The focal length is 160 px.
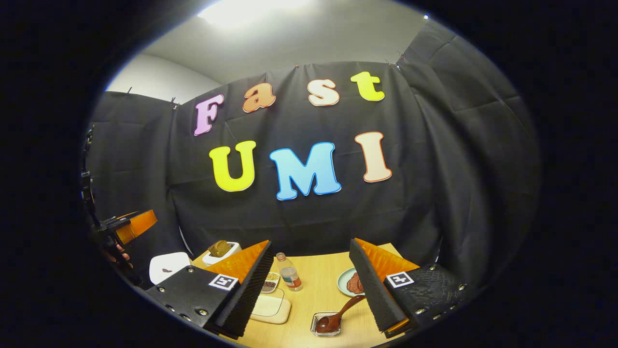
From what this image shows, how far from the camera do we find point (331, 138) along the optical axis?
2.724 ft

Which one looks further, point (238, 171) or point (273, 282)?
point (238, 171)

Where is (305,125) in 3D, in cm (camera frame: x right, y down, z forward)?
(-2.6, -33.0, 84.1)

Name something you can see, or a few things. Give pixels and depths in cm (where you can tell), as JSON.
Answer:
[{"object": "bottle", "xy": [288, 272], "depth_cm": 43.9}, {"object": "bright lamp", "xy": [241, 9]}, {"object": "wooden tabletop", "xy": [318, 290], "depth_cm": 44.1}]

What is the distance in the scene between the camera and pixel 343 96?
83.7 centimetres

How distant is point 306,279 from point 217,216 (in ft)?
2.227

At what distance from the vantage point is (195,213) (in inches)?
31.21

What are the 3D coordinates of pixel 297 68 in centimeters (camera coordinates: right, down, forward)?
(-9.2, -87.8, 86.1)

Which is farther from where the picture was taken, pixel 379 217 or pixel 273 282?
pixel 379 217

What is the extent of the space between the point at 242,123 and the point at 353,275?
1064 millimetres

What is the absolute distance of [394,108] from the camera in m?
0.795

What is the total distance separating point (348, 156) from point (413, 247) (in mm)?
746

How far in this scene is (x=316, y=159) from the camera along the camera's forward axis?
32.81 inches

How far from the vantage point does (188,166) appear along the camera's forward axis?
788mm

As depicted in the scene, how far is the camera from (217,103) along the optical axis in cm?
83.7

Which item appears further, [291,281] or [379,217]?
[379,217]

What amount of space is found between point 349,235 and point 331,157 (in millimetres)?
499

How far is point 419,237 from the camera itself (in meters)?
0.698
